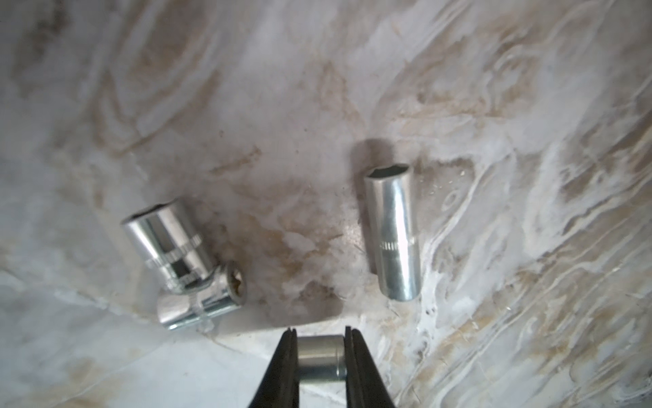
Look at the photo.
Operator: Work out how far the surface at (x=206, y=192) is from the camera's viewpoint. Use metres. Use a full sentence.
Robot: The surface at (x=206, y=192) is at a depth of 0.080 metres.
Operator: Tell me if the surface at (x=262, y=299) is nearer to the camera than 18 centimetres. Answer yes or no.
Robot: yes
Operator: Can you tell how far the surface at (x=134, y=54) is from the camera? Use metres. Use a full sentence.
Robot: The depth of the surface at (x=134, y=54) is 0.064 metres.
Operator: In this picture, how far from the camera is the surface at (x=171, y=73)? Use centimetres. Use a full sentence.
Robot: In camera coordinates, the surface at (x=171, y=73) has a depth of 6.7 centimetres.
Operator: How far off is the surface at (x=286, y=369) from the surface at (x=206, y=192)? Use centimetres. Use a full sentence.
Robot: From the surface at (x=206, y=192) to the surface at (x=286, y=369) it is 6.0 centimetres.
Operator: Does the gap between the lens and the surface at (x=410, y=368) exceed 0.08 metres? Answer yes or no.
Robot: yes
